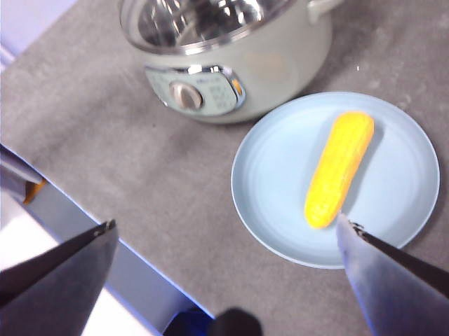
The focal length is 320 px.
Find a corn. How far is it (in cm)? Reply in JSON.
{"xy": [340, 169], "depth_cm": 30.3}
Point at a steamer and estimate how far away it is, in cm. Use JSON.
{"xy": [231, 57], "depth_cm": 31.1}
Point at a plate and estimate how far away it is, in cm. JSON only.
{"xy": [273, 176], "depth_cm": 36.1}
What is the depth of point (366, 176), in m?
0.327
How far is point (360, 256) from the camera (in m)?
0.102
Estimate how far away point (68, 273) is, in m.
0.085
